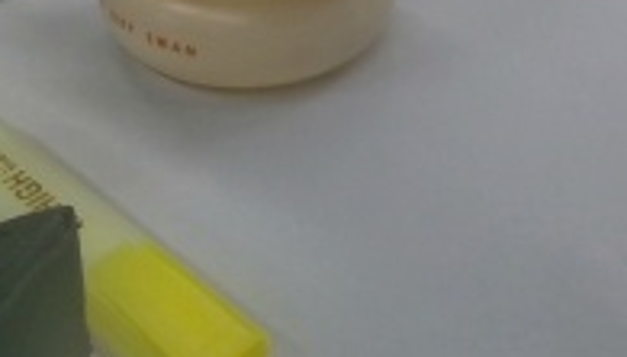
From the viewpoint of this photo, the spot at 11,78 is twenty-four centimetres away.
From the viewpoint of this photo, the spot at 245,146 is twenty-one centimetres away.
From the viewpoint of this photo, the spot at 303,172 is twenty centimetres away.
From the viewpoint of this photo, the spot at 512,339 is sixteen centimetres away.
From the viewpoint of this photo, the spot at 448,59 is twenty-four centimetres away.
From the viewpoint of this photo, the spot at 59,252 is nine centimetres away.
